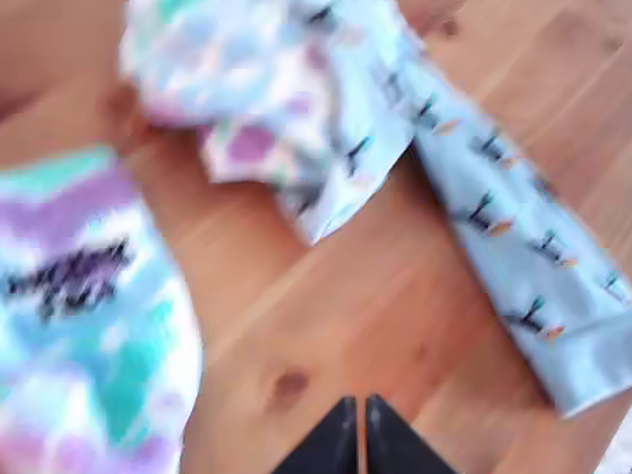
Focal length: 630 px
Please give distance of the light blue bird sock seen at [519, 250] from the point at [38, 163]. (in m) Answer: 0.238 metres.
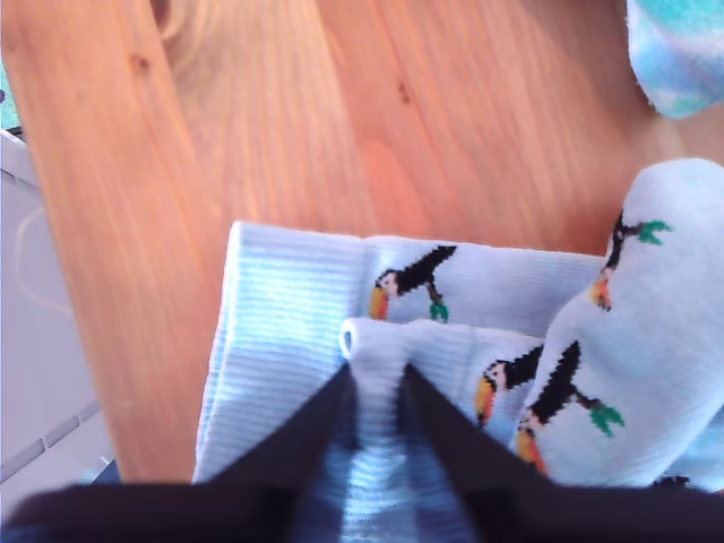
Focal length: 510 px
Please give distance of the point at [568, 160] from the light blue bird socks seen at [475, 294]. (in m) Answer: 0.051 metres.
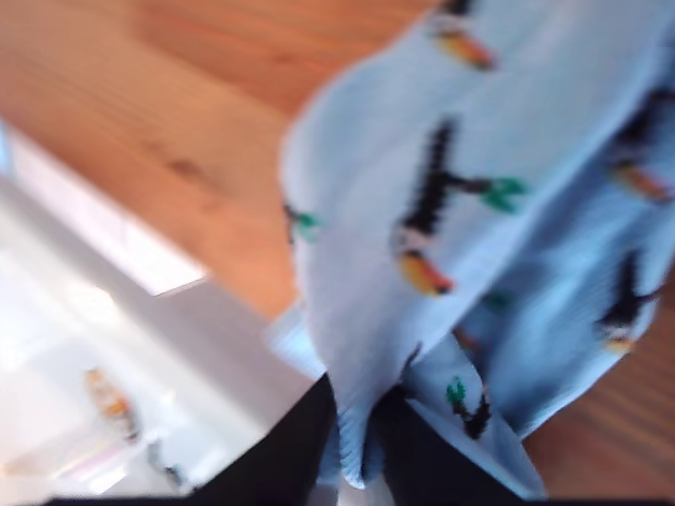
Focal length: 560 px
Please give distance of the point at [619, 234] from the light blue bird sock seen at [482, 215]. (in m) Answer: 0.033 metres.
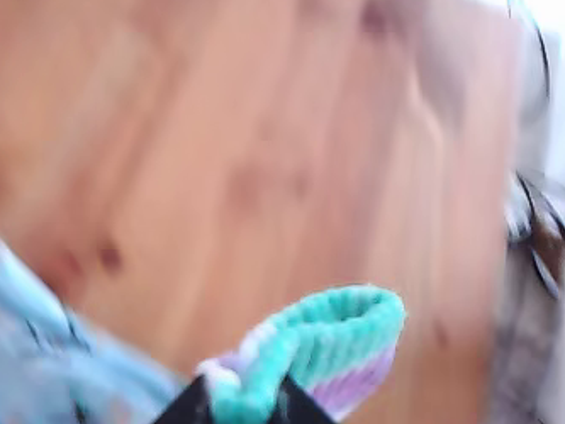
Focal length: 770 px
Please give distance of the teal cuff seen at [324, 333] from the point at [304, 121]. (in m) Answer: 0.310 metres.
